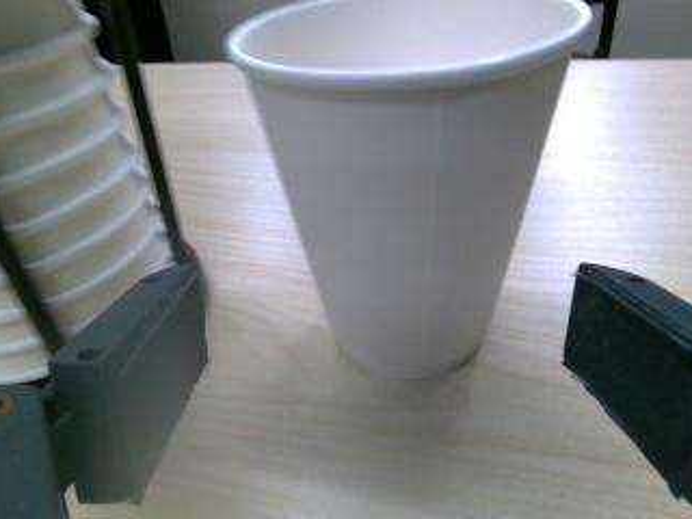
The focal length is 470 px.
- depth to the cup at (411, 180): 0.10 metres.
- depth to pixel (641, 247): 0.20 metres.
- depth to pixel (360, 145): 0.10 metres.
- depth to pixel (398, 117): 0.09 metres.
